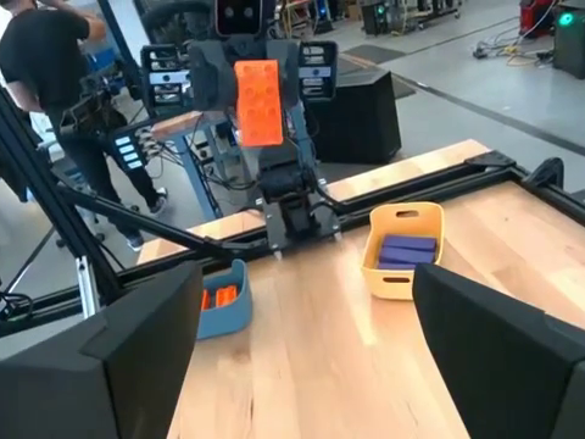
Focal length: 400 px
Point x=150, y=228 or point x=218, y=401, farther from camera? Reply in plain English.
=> Out of point x=150, y=228 and point x=218, y=401, the one further from the camera is point x=150, y=228.
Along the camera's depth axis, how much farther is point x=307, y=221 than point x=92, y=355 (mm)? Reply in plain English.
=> With point x=92, y=355 set to zero depth, point x=307, y=221 sits at 617 millimeters.
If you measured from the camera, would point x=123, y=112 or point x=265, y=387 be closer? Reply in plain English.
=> Checking point x=123, y=112 against point x=265, y=387, the one with less depth is point x=265, y=387.
